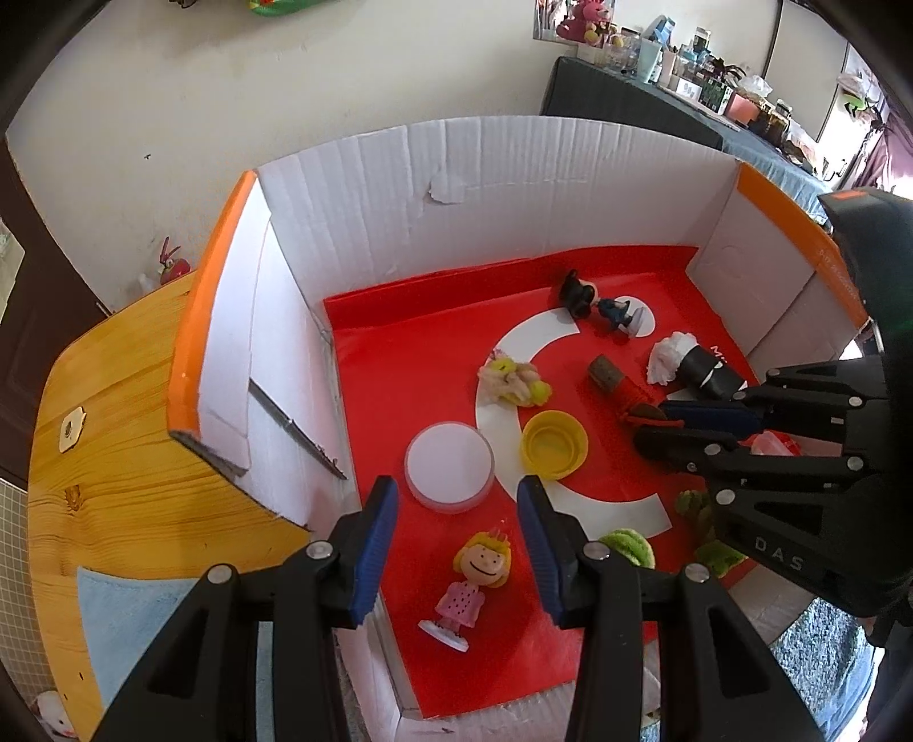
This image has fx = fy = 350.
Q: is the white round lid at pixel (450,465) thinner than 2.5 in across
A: Yes.
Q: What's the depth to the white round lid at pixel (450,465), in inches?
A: Approximately 5.6 in.
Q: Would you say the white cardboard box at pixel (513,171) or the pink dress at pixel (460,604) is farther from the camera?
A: It's the white cardboard box.
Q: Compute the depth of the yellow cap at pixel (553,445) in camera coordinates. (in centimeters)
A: Close to 15.2 cm.
